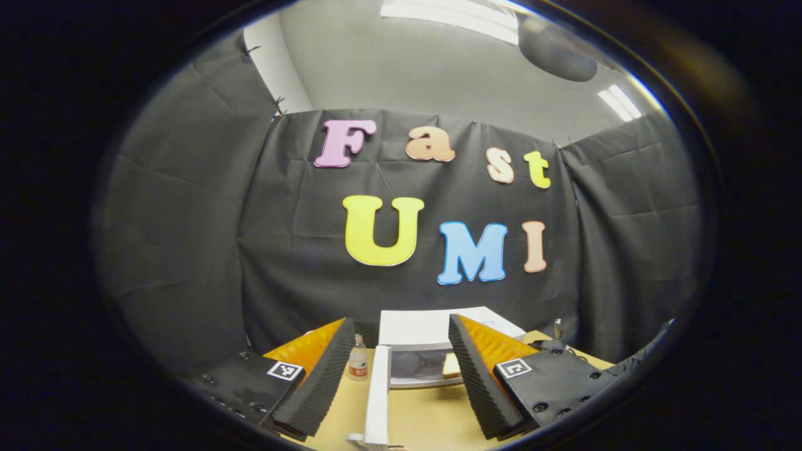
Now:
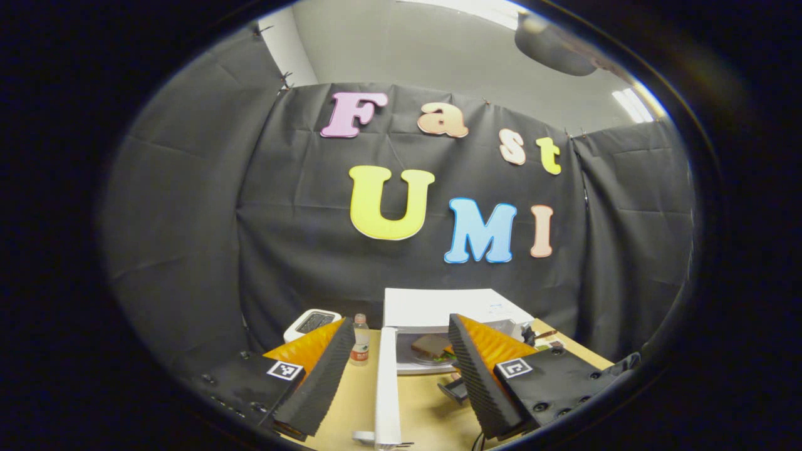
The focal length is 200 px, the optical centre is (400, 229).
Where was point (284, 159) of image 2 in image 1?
[281, 189]
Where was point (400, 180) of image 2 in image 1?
[391, 208]
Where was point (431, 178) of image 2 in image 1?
[420, 204]
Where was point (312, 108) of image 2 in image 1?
[305, 137]
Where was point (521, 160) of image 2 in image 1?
[509, 178]
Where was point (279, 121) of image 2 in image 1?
[274, 151]
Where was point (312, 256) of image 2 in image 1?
[312, 282]
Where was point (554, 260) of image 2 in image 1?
[549, 273]
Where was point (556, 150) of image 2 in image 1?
[545, 163]
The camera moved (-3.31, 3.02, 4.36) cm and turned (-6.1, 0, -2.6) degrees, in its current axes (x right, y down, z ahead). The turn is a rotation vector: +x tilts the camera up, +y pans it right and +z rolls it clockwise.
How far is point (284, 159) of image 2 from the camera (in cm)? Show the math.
Same point in image 1: (281, 189)
Lens distortion: too large to triangulate
Depth ≈ 71.7 cm
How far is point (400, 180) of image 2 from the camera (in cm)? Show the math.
Same point in image 1: (391, 208)
Lens distortion: small
Corrected for the turn = (391, 208) rotated by (6.1, 0, 2.6) degrees = (392, 186)
Parallax in x = 392 − 400 = -8 px, too small to triangulate
Depth ≈ 82.4 cm
